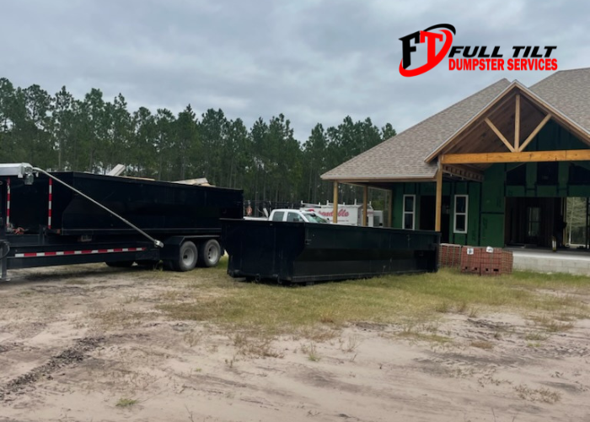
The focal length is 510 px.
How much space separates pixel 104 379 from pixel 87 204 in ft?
23.9

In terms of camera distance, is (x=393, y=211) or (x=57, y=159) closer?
(x=393, y=211)

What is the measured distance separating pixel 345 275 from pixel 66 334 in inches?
279

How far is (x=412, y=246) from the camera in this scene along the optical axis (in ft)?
48.0

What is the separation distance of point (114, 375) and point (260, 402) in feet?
5.57

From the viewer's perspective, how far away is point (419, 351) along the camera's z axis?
6590mm

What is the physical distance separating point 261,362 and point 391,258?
8.69 meters

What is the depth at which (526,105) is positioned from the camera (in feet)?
58.5

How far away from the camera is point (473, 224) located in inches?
863

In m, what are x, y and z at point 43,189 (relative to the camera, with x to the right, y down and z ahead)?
(-5.57, -0.48, 11.30)

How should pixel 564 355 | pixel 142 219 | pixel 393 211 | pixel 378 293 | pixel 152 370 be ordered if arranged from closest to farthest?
pixel 152 370, pixel 564 355, pixel 378 293, pixel 142 219, pixel 393 211

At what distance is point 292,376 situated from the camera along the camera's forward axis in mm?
5488

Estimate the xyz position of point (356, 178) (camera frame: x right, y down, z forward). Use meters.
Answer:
(2.47, -1.29, 20.33)

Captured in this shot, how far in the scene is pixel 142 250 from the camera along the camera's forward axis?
13.5 meters

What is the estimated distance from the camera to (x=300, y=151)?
6781 cm

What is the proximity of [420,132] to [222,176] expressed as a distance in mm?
41338

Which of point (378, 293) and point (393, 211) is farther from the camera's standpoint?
point (393, 211)

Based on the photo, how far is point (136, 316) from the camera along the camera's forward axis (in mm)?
8203

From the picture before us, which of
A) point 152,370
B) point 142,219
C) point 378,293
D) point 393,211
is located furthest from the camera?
point 393,211

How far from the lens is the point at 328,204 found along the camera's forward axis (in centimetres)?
3431

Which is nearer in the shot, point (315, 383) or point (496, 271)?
point (315, 383)

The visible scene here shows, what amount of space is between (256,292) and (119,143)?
147ft

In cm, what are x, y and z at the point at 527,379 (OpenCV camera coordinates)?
(255, 185, 561)
